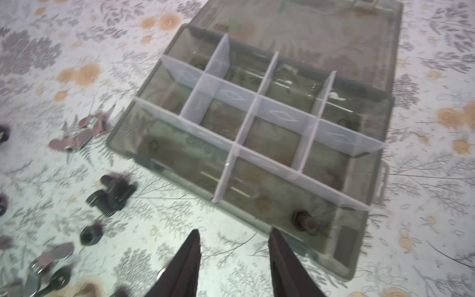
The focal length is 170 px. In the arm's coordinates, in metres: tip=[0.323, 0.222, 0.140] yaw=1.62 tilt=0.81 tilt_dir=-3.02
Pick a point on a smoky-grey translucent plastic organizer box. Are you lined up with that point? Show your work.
Smoky-grey translucent plastic organizer box: at (266, 133)
Spot straight below the gripper: (240, 222)
Offset right in the image ≈ 0.040 m
Offset up in the image ≈ 0.111 m
Image right, in the arm's axes = (cos(yaw), sin(yaw)) = (cos(1.62), sin(1.62)) = (-0.049, 0.999)
Image up, in the arm's axes = (-sin(yaw), cos(yaw)) = (-0.999, -0.049)
Move = offset right × image right + offset up × image up = 0.040 × (-0.049, 0.999) + 0.111 × (-0.999, -0.049) = (-0.113, 0.035) m
Goal = tip + move = (0.323, 0.222) + (-0.113, 0.035) = (0.210, 0.257) m
Length of the move = √((-0.113)² + 0.035²) = 0.118 m
Lined up (within 0.02 m)? 0.118 ≥ 0.02, so no
